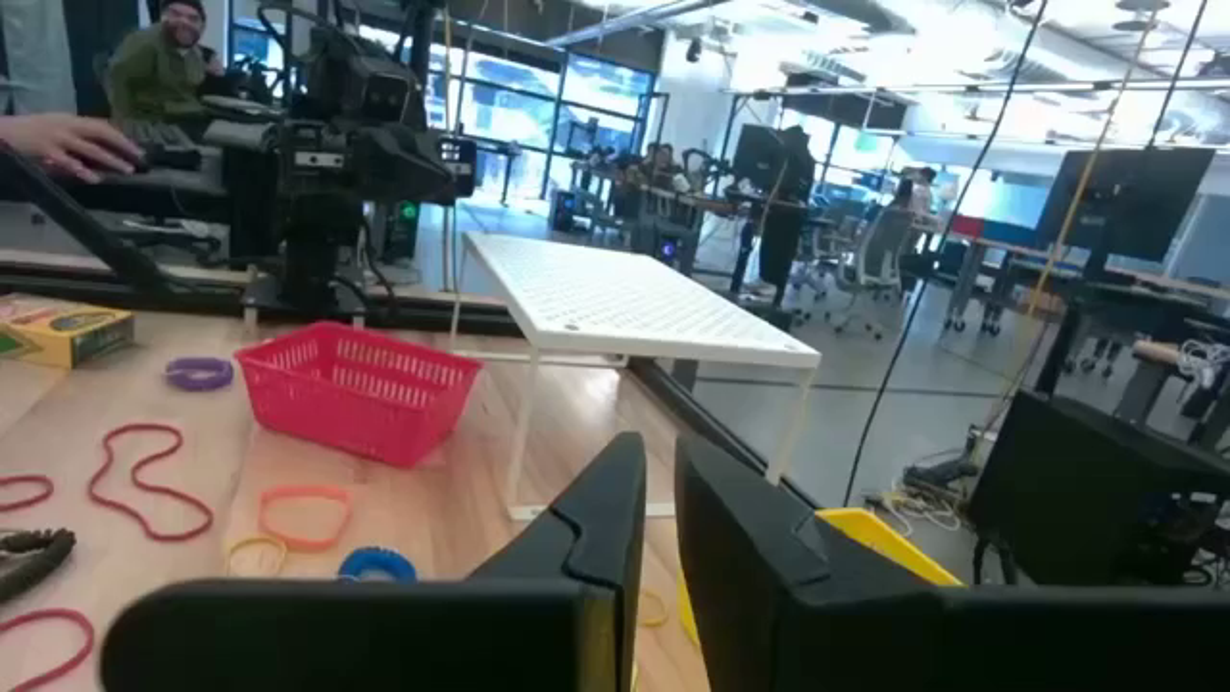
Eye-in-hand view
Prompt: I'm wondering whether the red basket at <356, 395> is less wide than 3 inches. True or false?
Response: False

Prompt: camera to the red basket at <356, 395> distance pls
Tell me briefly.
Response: The red basket at <356, 395> sits about 17.2 inches away.

